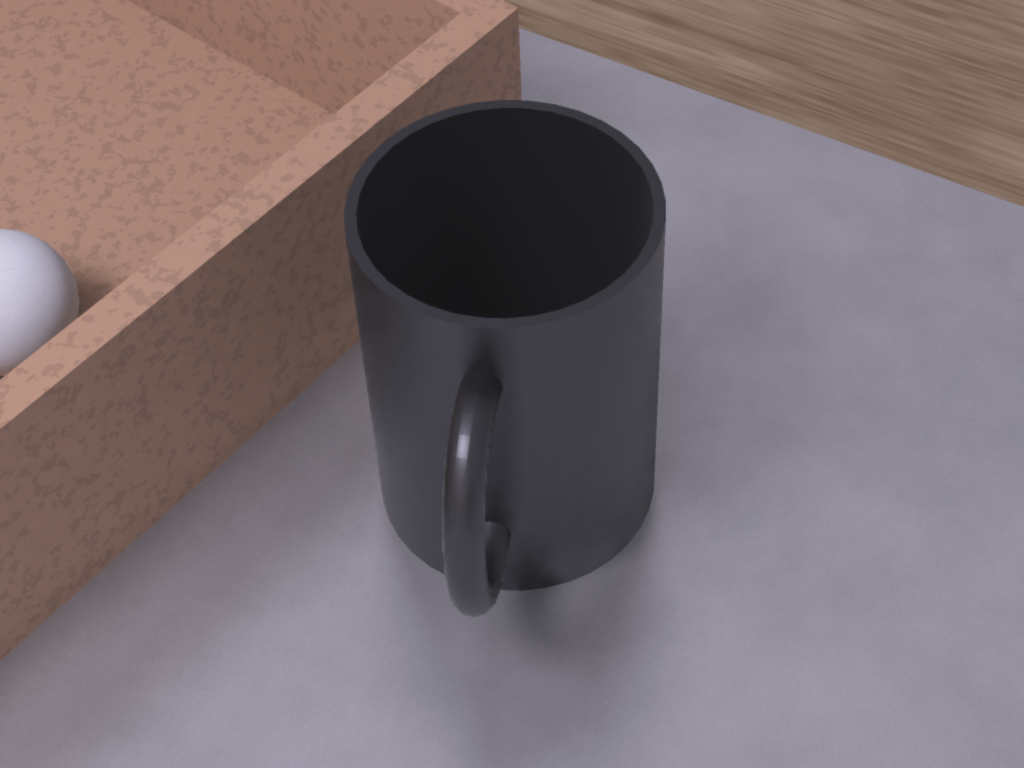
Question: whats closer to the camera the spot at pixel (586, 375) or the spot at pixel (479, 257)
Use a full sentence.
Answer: Of the spot at pixel (586, 375) and the spot at pixel (479, 257), the shallower in depth is the spot at pixel (586, 375).

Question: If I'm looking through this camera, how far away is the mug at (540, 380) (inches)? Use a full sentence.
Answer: The estimated depth of the mug at (540, 380) from the camera is 17.3 in.

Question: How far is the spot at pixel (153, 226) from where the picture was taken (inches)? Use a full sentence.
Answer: From where the picture was taken, the spot at pixel (153, 226) is about 23.4 in away.

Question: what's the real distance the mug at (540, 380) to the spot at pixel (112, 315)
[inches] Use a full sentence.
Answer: Measured in 3D, the distance from the mug at (540, 380) to the spot at pixel (112, 315) is 4.5 in.

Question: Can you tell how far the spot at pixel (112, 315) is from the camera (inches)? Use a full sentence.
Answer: The z-distance from the camera to the spot at pixel (112, 315) is 18.6 in.

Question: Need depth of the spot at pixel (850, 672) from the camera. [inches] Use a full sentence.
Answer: The estimated depth of the spot at pixel (850, 672) from the camera is 19.1 in.

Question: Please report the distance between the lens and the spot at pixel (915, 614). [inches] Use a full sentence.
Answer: In this image, the depth of the spot at pixel (915, 614) is roughly 19.5 in.

